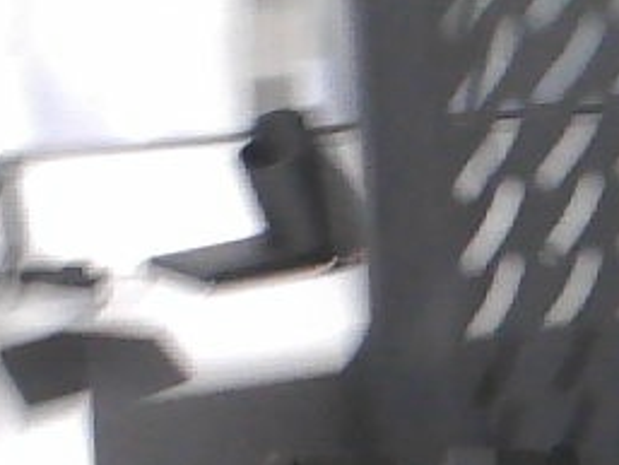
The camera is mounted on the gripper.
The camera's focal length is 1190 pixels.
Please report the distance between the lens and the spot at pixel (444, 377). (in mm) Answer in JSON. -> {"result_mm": 237}
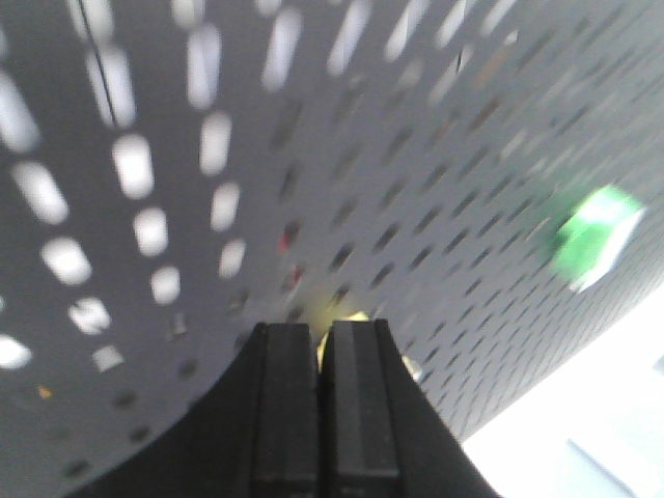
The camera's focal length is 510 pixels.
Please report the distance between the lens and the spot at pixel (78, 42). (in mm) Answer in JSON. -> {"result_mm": 85}
